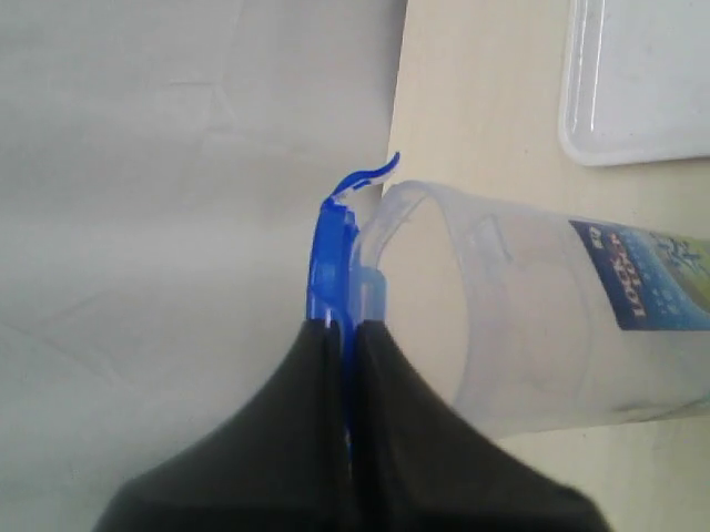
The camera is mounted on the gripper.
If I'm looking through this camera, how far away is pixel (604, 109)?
31.3 cm
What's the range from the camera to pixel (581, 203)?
32.1 cm
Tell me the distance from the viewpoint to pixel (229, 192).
52.5 cm
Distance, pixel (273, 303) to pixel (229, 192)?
11.8 cm
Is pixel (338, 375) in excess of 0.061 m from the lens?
yes
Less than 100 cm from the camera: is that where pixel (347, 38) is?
yes
